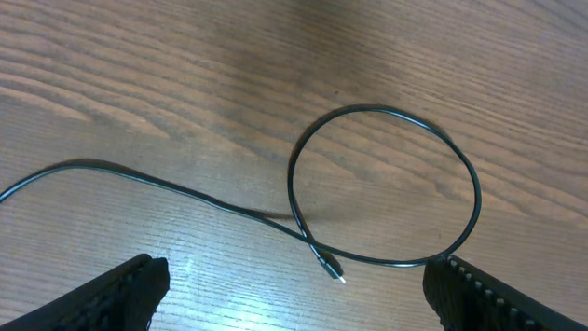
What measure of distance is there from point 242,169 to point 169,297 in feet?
0.398

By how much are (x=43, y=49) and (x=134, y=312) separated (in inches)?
9.75

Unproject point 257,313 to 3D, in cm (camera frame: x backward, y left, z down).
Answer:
(-25.9, 3.1, 12.7)

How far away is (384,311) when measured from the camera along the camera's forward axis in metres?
0.276

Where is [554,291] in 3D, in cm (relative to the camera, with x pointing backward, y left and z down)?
(-30.3, -26.7, 12.9)

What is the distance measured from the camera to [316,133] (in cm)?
26.6

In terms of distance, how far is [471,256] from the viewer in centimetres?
28.9

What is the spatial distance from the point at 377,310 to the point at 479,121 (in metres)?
0.204

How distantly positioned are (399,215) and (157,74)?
0.798ft

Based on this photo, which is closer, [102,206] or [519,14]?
[102,206]

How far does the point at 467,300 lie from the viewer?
0.082 meters

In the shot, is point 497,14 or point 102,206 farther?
point 497,14

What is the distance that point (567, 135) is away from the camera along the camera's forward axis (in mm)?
305

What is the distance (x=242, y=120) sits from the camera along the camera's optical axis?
0.843 feet

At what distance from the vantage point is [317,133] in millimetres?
266

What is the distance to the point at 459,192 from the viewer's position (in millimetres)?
287

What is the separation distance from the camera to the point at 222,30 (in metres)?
0.254

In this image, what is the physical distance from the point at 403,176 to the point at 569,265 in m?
0.208

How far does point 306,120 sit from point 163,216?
0.143 m

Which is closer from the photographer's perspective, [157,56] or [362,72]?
[157,56]

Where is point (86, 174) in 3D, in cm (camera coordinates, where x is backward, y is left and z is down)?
(-23.9, 16.4, 0.7)
